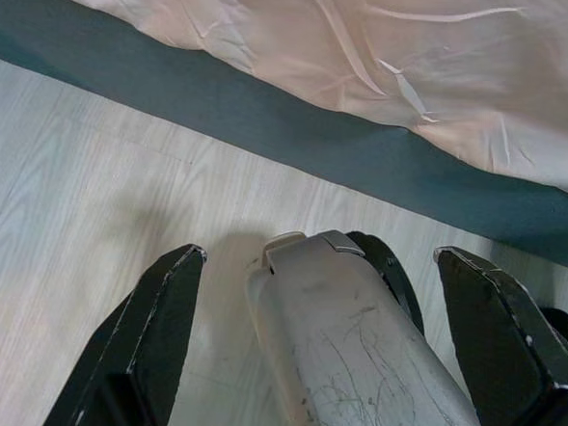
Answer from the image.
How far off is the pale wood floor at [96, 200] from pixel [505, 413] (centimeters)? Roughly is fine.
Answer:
Approximately 53 cm.
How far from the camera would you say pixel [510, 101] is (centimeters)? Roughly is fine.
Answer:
23 cm.
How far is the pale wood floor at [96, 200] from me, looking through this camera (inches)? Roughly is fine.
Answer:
Roughly 20 in.
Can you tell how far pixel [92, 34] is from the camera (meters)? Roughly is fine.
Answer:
Its depth is about 0.35 m.
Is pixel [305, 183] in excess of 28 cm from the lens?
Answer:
yes
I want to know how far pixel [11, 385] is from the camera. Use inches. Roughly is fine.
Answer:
Depth: 18 in.
